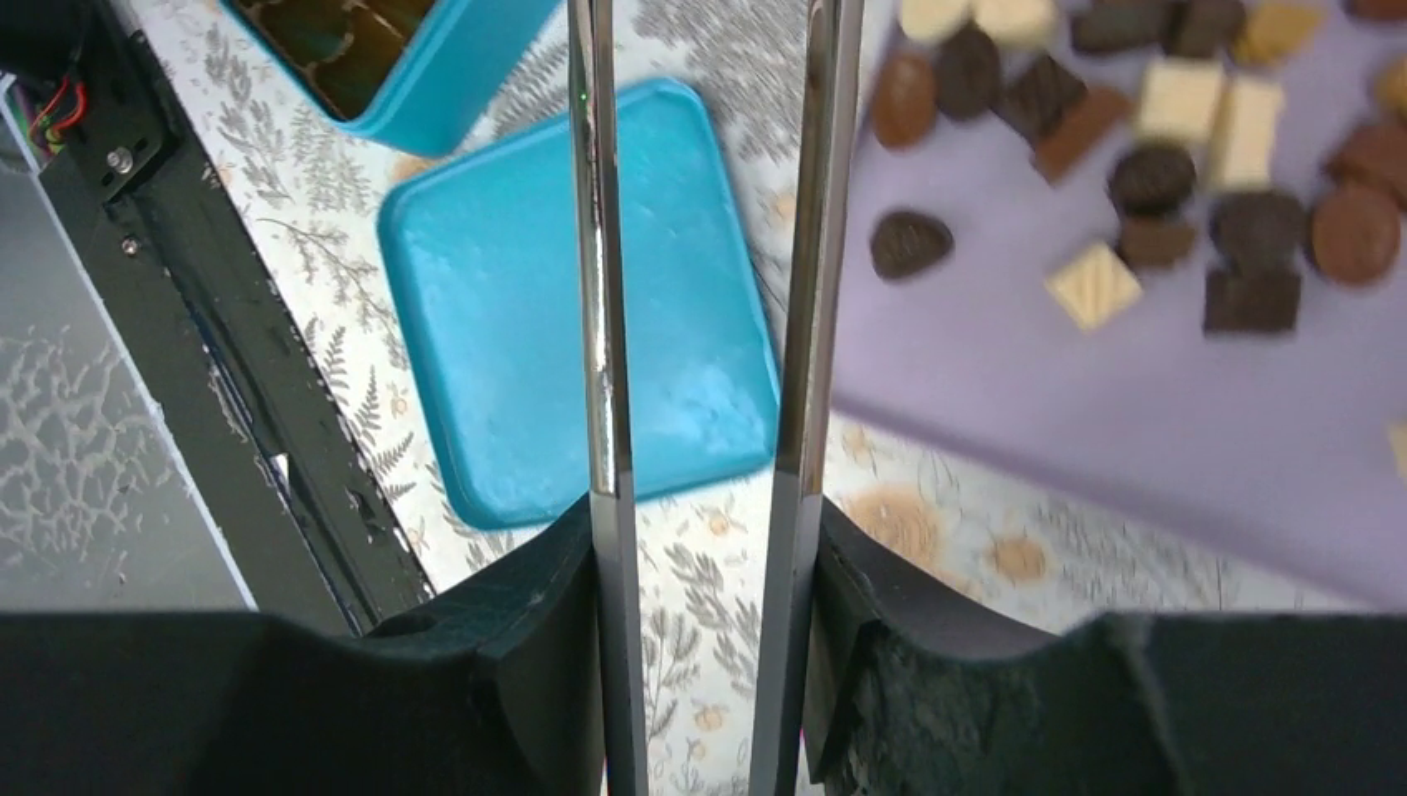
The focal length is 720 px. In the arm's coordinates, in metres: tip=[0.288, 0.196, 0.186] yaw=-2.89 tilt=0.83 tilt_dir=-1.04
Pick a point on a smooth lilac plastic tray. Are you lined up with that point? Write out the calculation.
Smooth lilac plastic tray: at (1218, 435)
Going straight down, the gripper lands at: (828, 415)
Error right in the picture ≈ 0.151 m
Error up in the picture ≈ -0.005 m
Picture right, in the arm's axes = (cos(yaw), sin(yaw)) = (cos(-2.89), sin(-2.89)) = (-0.969, -0.249)
Picture up, in the arm's axes = (-sin(yaw), cos(yaw)) = (0.249, -0.969)
Move = error right × picture right + error up × picture up = 0.151 × (-0.969, -0.249) + (-0.005) × (0.249, -0.969) = (-0.148, -0.033) m
Goal = tip + move = (0.288, 0.196) + (-0.148, -0.033) = (0.140, 0.163) m
Length of the move = √((-0.148)² + (-0.033)²) = 0.152 m
Lined up (within 0.02 m)? 0.152 ≥ 0.02, so no
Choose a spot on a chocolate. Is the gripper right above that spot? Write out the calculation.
Chocolate: at (1356, 228)
Going straight down, the gripper lands at: (828, 415)
Error right in the picture ≈ 0.182 m
Error up in the picture ≈ 0.070 m
Picture right, in the arm's axes = (cos(yaw), sin(yaw)) = (cos(-2.89), sin(-2.89)) = (-0.969, -0.249)
Picture up, in the arm's axes = (-sin(yaw), cos(yaw)) = (0.249, -0.969)
Move = error right × picture right + error up × picture up = 0.182 × (-0.969, -0.249) + 0.070 × (0.249, -0.969) = (-0.159, -0.113) m
Goal = tip + move = (0.288, 0.196) + (-0.159, -0.113) = (0.129, 0.083) m
Length of the move = √((-0.159)² + (-0.113)²) = 0.195 m
Lined up (within 0.02 m)? 0.195 ≥ 0.02, so no
